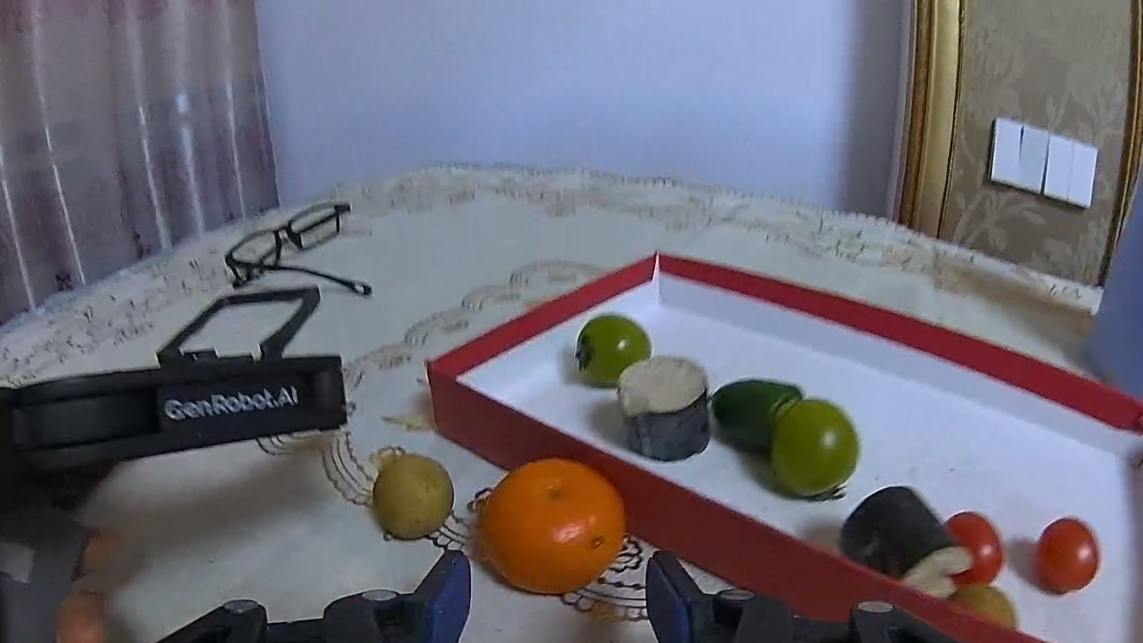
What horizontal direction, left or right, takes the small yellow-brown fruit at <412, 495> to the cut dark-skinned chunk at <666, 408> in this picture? right
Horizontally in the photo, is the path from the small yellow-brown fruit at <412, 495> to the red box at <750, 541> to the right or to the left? right
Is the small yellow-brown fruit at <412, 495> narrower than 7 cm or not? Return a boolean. true
